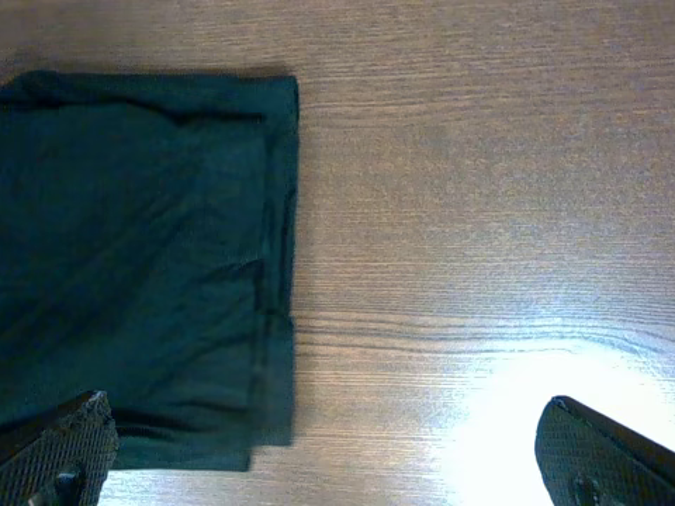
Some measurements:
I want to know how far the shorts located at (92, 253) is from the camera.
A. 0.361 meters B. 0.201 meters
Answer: A
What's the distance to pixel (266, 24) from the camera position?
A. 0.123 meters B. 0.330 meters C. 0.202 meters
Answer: B
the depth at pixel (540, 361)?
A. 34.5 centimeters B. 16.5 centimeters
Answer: A
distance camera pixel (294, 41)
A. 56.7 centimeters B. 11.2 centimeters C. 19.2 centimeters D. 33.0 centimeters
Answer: D
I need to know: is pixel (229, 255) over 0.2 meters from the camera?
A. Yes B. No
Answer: A
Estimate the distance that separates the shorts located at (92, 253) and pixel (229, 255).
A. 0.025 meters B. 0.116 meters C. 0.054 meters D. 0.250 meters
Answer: B
